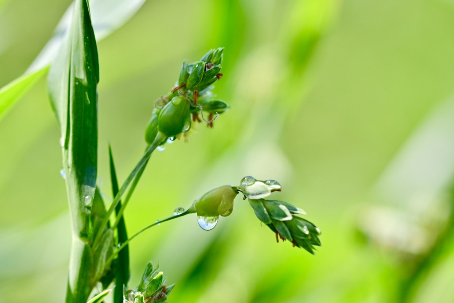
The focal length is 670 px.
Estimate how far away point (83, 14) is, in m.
0.147
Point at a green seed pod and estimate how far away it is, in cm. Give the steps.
Pixel: (216, 202)
Edges: (195, 210), (238, 193)
Size in the image = sqrt((238 - 195)**2 + (210 - 193)**2) = 46 px
Real size ~ 1.0 cm
Distance = focal length * real size / size in the image = 670 * 1.0 / 46 = 14.6 cm
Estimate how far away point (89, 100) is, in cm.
15.0
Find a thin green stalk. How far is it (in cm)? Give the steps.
Pixel: (129, 181)
Edges: (93, 246), (161, 133)
Size in the image = sqrt((161 - 93)**2 + (246 - 133)**2) = 132 px
Real size ~ 2.8 cm
Distance = focal length * real size / size in the image = 670 * 2.8 / 132 = 14.2 cm
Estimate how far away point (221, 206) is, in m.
0.145
